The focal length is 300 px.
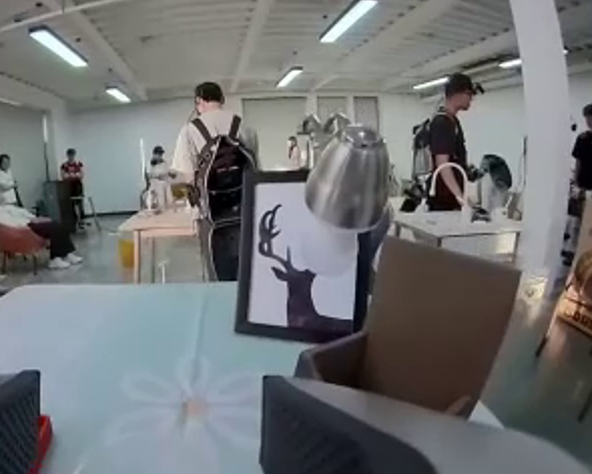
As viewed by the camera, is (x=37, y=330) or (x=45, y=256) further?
(x=45, y=256)

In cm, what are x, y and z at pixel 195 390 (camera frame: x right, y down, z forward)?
(-8.4, 14.7, 26.1)

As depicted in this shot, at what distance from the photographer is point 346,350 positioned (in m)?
0.192

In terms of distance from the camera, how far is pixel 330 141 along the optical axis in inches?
8.48

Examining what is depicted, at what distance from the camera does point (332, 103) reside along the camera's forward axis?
16.806 feet

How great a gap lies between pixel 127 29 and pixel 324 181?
12.677 feet

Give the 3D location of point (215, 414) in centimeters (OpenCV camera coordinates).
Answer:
(-5.7, 15.3, 23.6)

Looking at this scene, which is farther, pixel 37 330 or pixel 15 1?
pixel 15 1

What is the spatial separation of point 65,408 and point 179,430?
108 mm

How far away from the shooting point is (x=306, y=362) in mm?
175

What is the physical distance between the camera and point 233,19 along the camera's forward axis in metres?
3.064

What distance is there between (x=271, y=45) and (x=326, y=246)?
453.5 cm

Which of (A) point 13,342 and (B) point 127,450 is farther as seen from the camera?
(A) point 13,342

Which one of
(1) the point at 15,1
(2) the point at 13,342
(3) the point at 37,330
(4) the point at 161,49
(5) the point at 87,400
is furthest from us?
(4) the point at 161,49

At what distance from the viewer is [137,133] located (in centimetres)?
433.1

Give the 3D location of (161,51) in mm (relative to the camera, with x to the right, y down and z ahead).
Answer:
(-1608, -2581, 3480)

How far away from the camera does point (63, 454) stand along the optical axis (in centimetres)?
15.3

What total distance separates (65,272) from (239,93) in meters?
3.858

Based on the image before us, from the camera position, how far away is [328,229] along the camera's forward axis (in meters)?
0.241

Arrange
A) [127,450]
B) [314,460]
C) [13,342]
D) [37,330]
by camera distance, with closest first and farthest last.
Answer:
[314,460] → [127,450] → [13,342] → [37,330]

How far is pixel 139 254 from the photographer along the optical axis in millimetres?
1959

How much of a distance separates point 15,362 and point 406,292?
14.90 inches

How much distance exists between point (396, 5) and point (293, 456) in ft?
13.383
